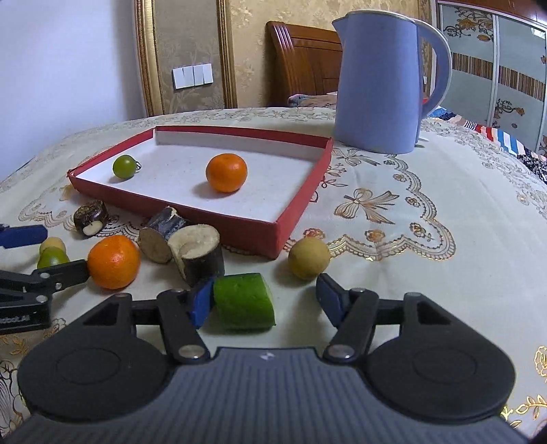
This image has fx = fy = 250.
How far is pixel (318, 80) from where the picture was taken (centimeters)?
Approx. 121.2 centimetres
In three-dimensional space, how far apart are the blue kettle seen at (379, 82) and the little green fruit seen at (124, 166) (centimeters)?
Approx. 38.4 centimetres
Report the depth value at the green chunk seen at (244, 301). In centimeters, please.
Approx. 13.0 centimetres
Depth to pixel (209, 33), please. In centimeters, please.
Approx. 86.2 centimetres
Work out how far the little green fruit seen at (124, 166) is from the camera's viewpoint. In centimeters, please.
Approx. 30.1 centimetres
